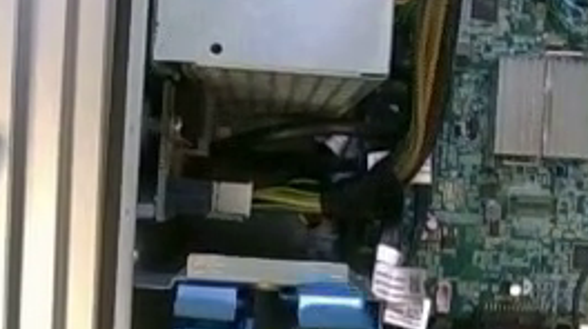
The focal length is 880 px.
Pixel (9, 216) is 0 millimetres above the table.
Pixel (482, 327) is 19 millimetres above the table.
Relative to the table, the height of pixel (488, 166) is 16 millimetres.
